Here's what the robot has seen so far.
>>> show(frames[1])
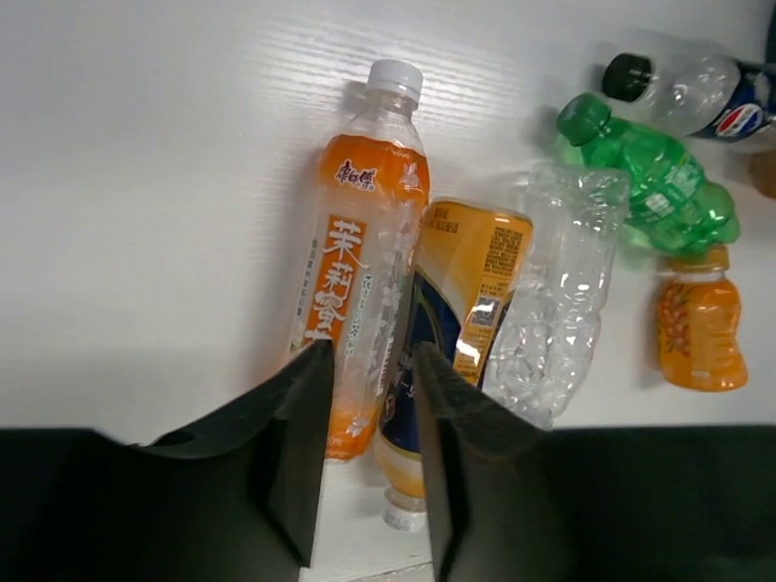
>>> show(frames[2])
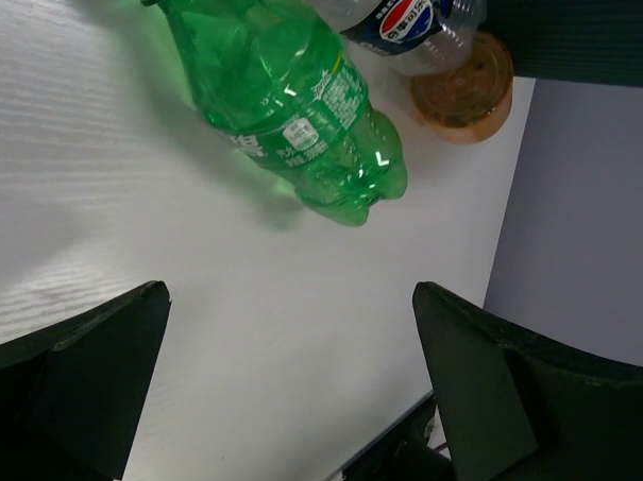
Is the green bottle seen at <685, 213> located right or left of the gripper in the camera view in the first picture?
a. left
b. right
b.
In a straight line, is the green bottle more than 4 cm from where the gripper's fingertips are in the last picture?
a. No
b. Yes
b.
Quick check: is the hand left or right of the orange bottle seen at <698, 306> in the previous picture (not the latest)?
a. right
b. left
b.
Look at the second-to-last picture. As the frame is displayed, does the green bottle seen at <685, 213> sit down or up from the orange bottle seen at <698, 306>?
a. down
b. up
b.
